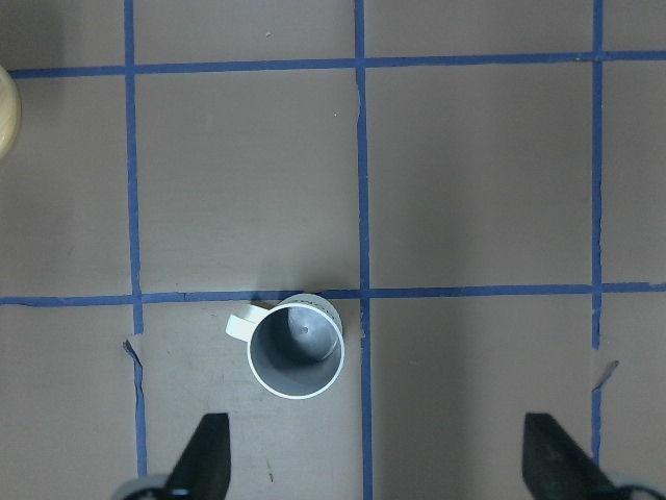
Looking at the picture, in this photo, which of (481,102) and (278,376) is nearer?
(278,376)

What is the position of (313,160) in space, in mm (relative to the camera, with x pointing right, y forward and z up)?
(-23, 502, 95)

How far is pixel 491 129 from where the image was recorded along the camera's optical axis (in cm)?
49.6

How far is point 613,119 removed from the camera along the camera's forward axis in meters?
0.49

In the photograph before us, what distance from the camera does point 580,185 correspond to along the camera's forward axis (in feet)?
1.63

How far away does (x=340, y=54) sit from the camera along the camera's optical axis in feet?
1.63

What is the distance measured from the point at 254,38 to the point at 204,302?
28.0 centimetres

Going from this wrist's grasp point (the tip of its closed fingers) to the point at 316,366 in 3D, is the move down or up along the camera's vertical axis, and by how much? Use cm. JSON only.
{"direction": "down", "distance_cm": 6.0}

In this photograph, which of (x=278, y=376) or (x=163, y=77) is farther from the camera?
(x=163, y=77)

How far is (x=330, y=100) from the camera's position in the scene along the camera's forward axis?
1.637 ft

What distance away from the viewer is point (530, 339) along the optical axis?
0.50 metres

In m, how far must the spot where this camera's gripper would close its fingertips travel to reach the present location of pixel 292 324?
0.35

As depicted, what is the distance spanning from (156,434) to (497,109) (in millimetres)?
495

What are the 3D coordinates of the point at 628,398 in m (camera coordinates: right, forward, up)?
(0.306, 0.503, -0.153)

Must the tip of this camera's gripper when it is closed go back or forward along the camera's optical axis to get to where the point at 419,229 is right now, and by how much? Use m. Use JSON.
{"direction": "forward", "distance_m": 0.341}

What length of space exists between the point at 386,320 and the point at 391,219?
106 mm

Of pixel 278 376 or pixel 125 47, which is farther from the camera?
pixel 125 47

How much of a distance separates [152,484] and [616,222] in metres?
0.56

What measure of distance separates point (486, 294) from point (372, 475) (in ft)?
0.74

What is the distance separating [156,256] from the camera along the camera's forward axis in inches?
20.03

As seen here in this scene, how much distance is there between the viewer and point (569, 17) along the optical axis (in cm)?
49.0

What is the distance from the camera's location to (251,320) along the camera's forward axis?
1.633 feet

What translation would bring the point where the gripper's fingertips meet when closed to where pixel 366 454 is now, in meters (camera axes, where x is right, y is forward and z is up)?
(0.020, 0.351, -0.157)

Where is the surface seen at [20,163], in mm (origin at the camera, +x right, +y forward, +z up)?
(-333, 508, 94)

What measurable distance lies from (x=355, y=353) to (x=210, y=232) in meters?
0.20
